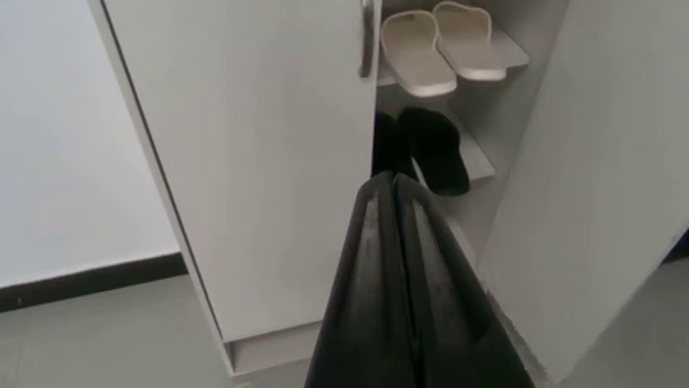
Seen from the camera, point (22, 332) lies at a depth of 95.0 centimeters.
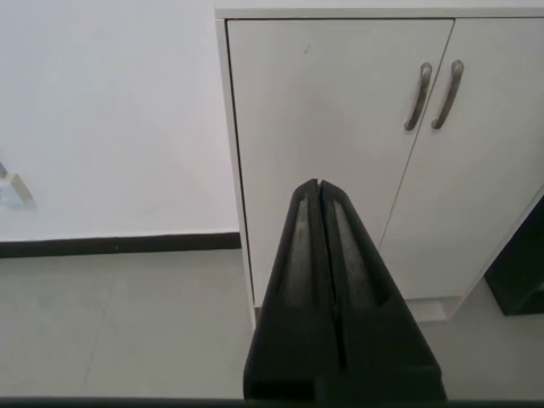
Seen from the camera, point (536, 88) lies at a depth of 44.3 centimeters.
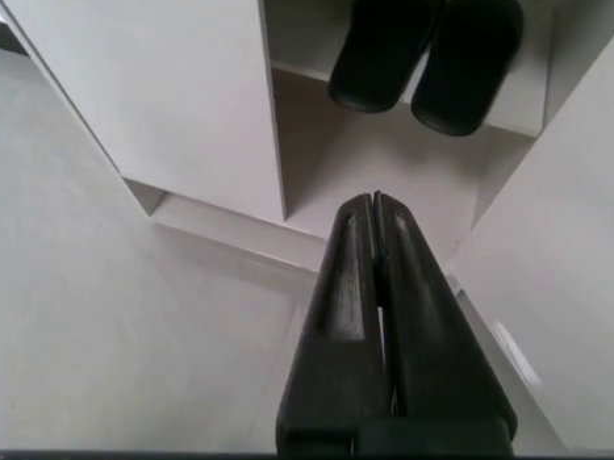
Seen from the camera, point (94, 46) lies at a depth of 50.8 centimeters.
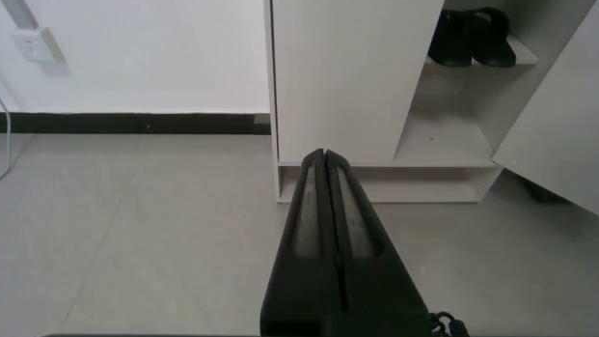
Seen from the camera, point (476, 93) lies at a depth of 76.4 centimeters.
